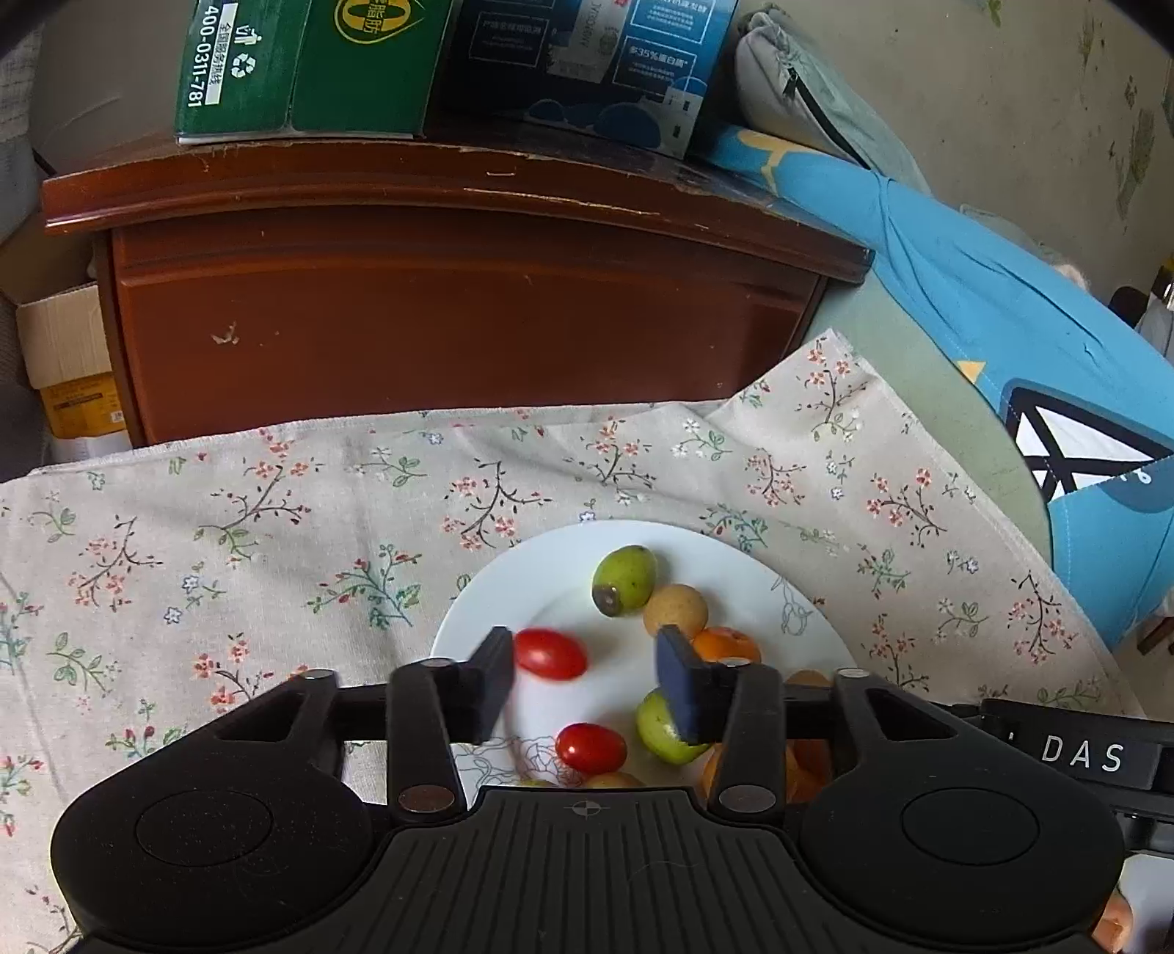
**dist the dark wooden cabinet @ column 456, row 293 to the white plate @ column 513, row 587? (in cm) Round it. Format: JSON**
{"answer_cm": 15}

**I'd like to know the width of the green fruit @ column 624, row 577. (in cm) Round it. Format: JSON**
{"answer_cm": 3}

**Depth estimate for the green fruit @ column 624, row 577, please. (in cm) Round it. Format: JSON**
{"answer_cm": 24}

**distance the red cherry tomato @ column 551, row 654 and the blue carton @ column 587, row 58
(in cm) Round it. Format: JSON**
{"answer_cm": 47}

**Which of these is closer to the viewer: the blue carton @ column 587, row 58 or the dark wooden cabinet @ column 456, row 293? Format: JSON**
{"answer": "dark wooden cabinet"}

**Camera distance of the red cherry tomato @ column 551, row 654? (in cm) Round it. Format: JSON**
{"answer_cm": 21}

**What's the range from the camera to the white plate @ column 513, row 587? (in cm) Round it. Format: JSON**
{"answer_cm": 24}

